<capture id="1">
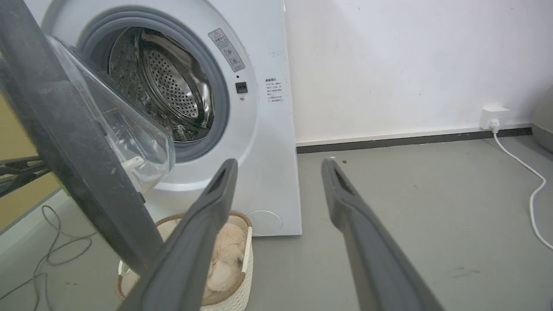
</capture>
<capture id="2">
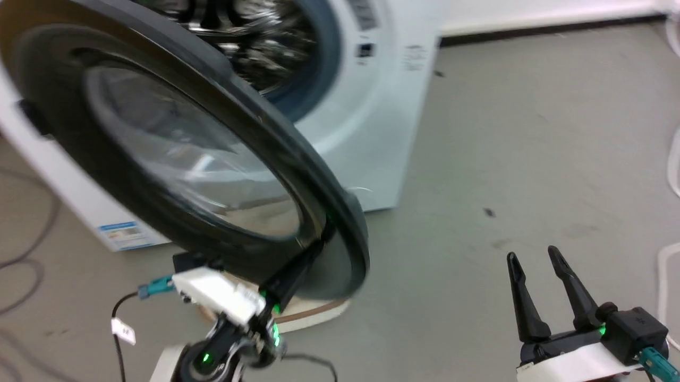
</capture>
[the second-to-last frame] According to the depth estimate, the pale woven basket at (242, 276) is 43.4 cm from the camera.
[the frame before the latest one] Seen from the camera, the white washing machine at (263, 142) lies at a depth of 48.6 cm.
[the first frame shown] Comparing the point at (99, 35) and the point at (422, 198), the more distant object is the point at (422, 198).
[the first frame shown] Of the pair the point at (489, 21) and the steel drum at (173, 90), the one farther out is the point at (489, 21).
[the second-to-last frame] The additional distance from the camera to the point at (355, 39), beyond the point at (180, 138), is 27.1 cm.
